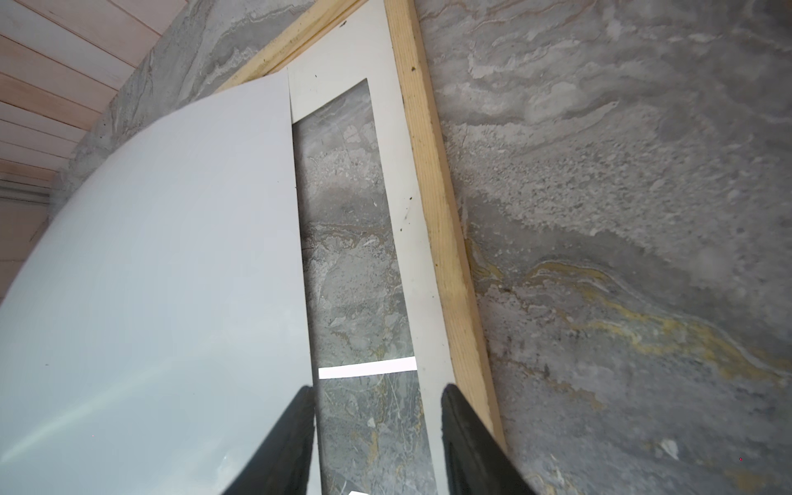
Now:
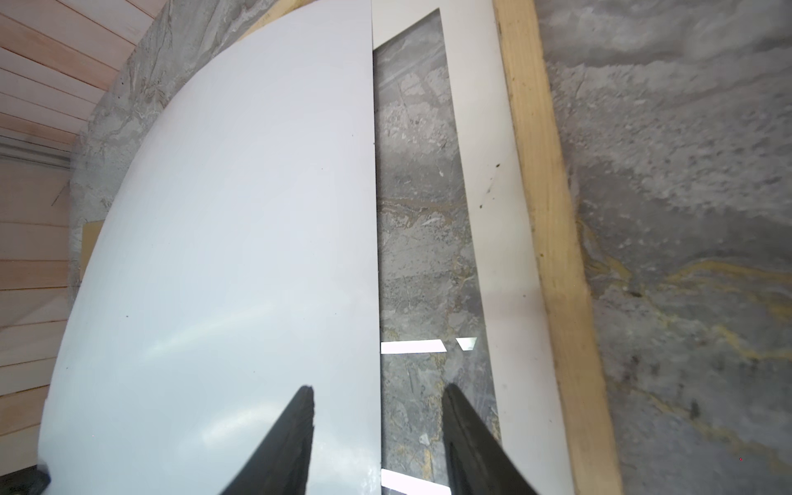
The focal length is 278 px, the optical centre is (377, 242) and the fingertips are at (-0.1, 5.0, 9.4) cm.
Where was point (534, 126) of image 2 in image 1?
[427, 171]
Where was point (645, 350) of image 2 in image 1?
[515, 331]
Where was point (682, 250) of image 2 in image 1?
[532, 256]
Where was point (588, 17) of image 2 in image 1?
[467, 89]
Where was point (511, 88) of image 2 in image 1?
[412, 143]
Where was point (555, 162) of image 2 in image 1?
[441, 197]
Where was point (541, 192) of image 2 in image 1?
[434, 218]
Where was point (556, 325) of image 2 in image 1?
[447, 316]
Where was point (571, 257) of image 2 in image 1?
[454, 265]
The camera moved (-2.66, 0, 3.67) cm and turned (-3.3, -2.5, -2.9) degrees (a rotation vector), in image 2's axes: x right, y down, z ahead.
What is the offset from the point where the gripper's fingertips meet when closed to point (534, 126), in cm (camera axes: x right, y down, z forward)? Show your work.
Match in image 1: (427, 171)
Lens distortion: small
Corrected for the turn = (427, 171) rotated by (3.3, 2.5, 2.9) degrees = (445, 156)
Shift in x = 445 - 534 = -89 px
Pixels from centre = 445 - 377 = 68 px
Depth = (focal length * move right - pixels from centre * move ahead) / shift = (278 * (-2.66) - 68 * 3.67) / (-89) = (-739.48 - 249.56) / (-89) = -989.04 / (-89) = 11.1 cm
Right of the camera ≈ 6.3 cm
Down from the camera ≈ -4.4 cm
Offset = (right, down, depth) - fingertips = (6.3, -4.4, 11.1) - (-0.1, 5.0, 9.4) = (6.4, -9.4, 1.7) cm
Would closing now pinch that exact spot? no
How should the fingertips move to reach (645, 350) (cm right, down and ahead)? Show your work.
Match in image 1: (515, 331)
Lens distortion: small
Corrected for the turn = (515, 331) rotated by (3.3, 2.5, 2.9) degrees = (524, 323)
Shift in x = 524 - 645 = -121 px
Pixels from centre = 524 - 377 = 147 px
Depth = (focal length * move right - pixels from centre * move ahead) / shift = (278 * (-2.66) - 147 * 3.67) / (-121) = (-739.48 - 539.49) / (-121) = -1278.97 / (-121) = 10.6 cm
Right of the camera ≈ 10.3 cm
Down from the camera ≈ 3.9 cm
Offset = (right, down, depth) - fingertips = (10.3, 3.9, 10.6) - (-0.1, 5.0, 9.4) = (10.4, -1.1, 1.2) cm
Would closing now pinch that exact spot? no
